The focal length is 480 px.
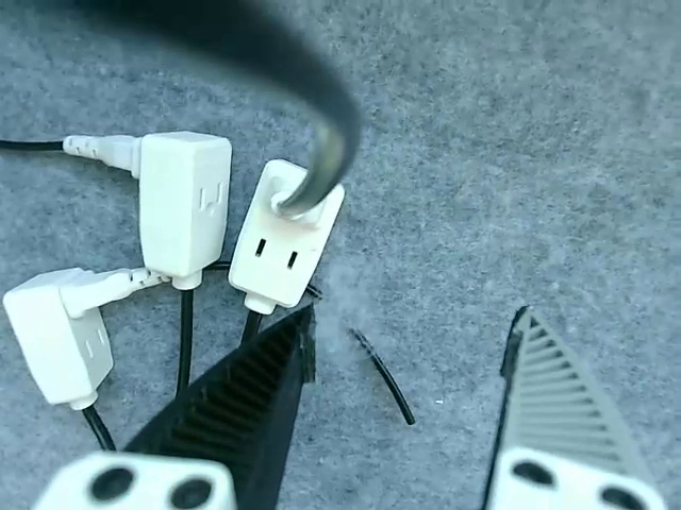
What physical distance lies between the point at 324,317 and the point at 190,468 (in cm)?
12.3

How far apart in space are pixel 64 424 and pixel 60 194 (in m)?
0.108

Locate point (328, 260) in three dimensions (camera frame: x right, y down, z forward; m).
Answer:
(-0.005, 0.002, 0.190)

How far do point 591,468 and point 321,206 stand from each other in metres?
0.108

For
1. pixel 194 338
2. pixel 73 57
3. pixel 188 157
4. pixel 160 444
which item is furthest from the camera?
pixel 194 338

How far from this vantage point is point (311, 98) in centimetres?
17.3

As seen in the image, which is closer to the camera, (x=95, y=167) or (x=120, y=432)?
(x=95, y=167)

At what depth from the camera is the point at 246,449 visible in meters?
0.086

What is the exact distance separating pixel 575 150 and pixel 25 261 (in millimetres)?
220

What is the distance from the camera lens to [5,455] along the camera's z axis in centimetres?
23.0

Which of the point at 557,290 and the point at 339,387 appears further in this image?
the point at 339,387

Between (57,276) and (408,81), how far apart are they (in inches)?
5.98

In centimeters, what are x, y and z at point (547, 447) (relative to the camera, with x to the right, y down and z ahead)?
(3.5, 3.2, 8.1)

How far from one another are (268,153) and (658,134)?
137 mm

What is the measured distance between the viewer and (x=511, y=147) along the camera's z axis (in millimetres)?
172

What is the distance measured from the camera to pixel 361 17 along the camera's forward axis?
16.4 centimetres

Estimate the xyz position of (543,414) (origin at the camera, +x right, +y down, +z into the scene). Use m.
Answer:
(0.037, 0.029, 0.088)

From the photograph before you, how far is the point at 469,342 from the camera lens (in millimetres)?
194

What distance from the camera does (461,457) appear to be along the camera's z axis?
0.689 feet

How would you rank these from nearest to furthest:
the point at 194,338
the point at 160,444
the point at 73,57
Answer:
1. the point at 160,444
2. the point at 73,57
3. the point at 194,338

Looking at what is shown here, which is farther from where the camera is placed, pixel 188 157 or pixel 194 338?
pixel 194 338

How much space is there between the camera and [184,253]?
163 mm

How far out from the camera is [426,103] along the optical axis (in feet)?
0.558
